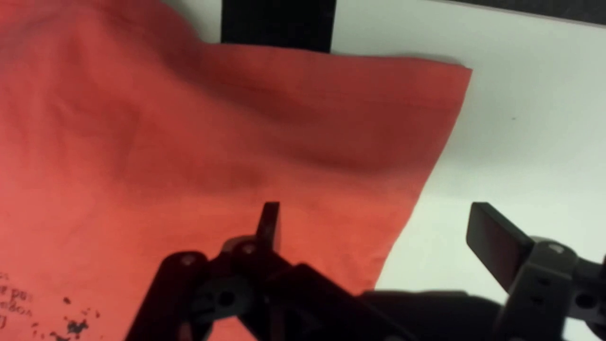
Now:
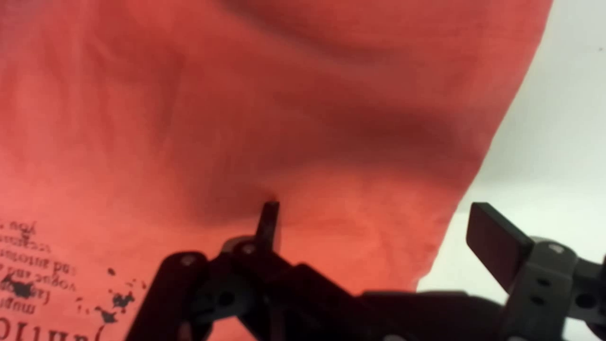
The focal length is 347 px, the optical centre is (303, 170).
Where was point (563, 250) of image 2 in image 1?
on the gripper
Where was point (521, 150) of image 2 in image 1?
[448, 202]
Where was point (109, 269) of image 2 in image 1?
[64, 298]
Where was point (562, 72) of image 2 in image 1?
[480, 138]
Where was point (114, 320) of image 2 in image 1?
out of view
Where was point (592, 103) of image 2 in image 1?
[507, 166]
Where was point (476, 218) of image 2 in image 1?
on the gripper
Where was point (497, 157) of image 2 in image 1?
[426, 208]
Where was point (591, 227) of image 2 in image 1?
hidden
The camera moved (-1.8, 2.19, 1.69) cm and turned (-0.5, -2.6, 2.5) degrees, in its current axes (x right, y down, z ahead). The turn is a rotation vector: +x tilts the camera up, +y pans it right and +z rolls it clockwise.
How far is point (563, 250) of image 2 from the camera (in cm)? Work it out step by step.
In image 1: it moves with the camera, so can't triangulate
Depth ≈ 11.3 cm
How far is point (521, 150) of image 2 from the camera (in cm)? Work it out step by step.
In image 1: (448, 202)
Lens distortion: small
Without the rotation = (448, 202) rotated by (0.5, 2.6, -2.5) degrees = (468, 193)
Parallax in x = 468 − 521 = -53 px
Pixels from centre = 468 − 303 = 165 px
Depth = (focal length × move right − pixels from centre × move ahead) / parallax = (347 × (-1.8) − 165 × 1.69) / (-53) = (-624.6 − 278.85) / (-53) = -903.45 / (-53) = 17.0 cm
